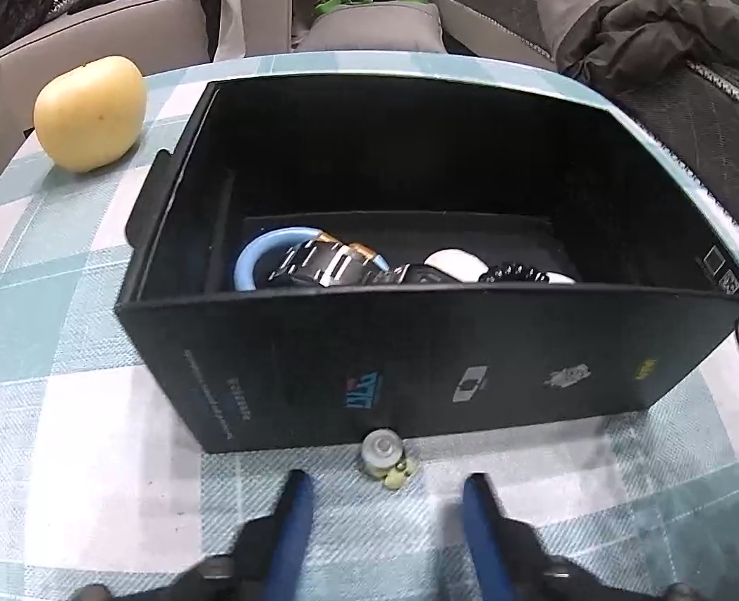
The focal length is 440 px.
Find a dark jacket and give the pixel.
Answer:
[738, 54]

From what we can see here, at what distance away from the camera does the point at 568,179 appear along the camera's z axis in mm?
197

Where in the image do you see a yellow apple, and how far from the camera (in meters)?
[93, 104], 0.193 meters

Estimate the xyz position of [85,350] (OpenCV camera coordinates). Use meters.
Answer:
(-0.115, 0.015, 0.149)

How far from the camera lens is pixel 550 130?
0.18 m

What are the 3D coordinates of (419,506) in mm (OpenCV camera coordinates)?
(15, 62, 120)

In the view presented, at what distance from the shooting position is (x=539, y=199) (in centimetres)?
20.8

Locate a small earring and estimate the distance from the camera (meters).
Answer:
[383,456], 0.120 meters

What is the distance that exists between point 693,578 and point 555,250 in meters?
0.16

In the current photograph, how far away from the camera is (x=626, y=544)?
0.11 metres

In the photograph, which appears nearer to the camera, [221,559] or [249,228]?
[221,559]

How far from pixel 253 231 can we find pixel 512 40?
1.12 metres

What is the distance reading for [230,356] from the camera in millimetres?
87

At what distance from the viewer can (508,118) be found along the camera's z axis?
172 millimetres

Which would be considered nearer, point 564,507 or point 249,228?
point 564,507

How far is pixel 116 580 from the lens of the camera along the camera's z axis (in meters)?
0.10

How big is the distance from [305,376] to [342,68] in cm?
34.2

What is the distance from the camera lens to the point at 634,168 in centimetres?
15.3

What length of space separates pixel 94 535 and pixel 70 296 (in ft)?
0.36

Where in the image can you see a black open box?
(527, 350)

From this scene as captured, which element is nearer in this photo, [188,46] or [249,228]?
[249,228]
